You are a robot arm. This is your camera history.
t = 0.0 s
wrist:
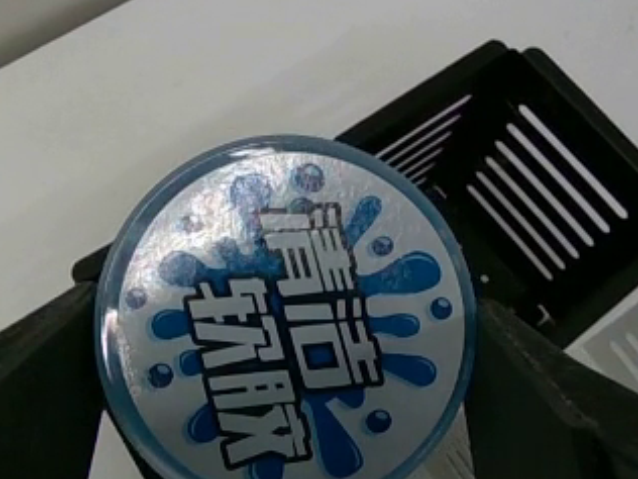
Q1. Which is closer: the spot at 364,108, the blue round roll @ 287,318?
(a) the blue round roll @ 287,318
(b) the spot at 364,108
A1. (a) the blue round roll @ 287,318

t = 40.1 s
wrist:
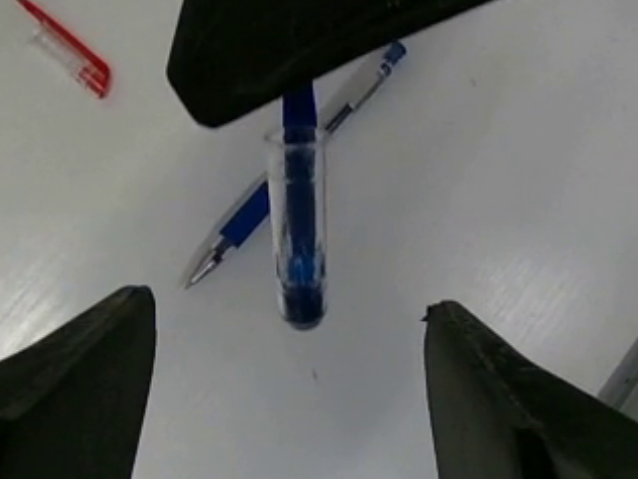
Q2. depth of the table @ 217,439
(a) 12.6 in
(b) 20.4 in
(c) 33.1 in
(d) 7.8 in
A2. (a) 12.6 in

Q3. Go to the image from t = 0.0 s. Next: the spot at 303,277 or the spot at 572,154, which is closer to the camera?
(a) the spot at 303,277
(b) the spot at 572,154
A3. (a) the spot at 303,277

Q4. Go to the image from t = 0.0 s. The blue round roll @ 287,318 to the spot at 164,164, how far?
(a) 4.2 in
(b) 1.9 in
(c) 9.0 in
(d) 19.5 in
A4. (c) 9.0 in

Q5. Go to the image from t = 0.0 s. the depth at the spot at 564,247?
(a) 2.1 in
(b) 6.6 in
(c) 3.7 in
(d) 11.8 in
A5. (d) 11.8 in

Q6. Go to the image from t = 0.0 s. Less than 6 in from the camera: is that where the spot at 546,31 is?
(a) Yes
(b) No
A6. (b) No

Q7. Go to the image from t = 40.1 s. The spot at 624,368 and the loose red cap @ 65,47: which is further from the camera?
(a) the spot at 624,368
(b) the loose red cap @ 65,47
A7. (a) the spot at 624,368

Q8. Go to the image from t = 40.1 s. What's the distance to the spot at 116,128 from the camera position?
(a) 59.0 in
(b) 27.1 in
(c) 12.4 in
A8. (c) 12.4 in

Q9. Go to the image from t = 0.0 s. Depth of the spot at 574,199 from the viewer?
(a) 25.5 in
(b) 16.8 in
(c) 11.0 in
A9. (c) 11.0 in

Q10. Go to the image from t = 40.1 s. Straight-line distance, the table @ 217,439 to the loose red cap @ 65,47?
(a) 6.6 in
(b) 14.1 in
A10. (a) 6.6 in

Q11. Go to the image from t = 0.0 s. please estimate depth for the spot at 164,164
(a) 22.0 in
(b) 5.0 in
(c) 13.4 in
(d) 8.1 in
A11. (c) 13.4 in

